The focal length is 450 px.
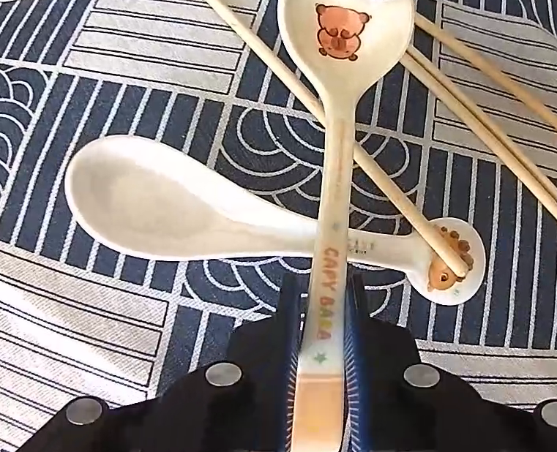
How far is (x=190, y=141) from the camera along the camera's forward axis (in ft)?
0.509

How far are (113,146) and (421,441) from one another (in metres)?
0.108

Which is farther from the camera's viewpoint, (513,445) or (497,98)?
(497,98)

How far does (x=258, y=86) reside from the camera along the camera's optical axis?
0.161m

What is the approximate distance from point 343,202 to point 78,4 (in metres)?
0.146

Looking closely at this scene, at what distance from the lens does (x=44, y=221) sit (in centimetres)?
14.6

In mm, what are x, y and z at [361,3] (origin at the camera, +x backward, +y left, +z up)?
(-125, -25, 68)

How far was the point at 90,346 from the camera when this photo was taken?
0.455 feet

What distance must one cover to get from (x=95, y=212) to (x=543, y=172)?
0.542 feet

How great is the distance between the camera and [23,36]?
0.162 m

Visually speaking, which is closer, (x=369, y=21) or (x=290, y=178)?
(x=369, y=21)

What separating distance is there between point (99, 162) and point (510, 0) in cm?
19.4

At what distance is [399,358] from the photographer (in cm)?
8.7

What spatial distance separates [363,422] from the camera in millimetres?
75

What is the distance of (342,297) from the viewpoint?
0.111 metres

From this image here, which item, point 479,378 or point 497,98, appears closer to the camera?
point 479,378

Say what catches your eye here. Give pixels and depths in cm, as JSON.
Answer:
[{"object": "printed spoon", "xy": [347, 44], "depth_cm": 12.9}, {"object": "plain white spoon", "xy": [172, 197], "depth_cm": 13.3}]

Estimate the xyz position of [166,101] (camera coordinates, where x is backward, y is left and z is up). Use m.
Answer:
(-0.158, 0.042, 0.045)
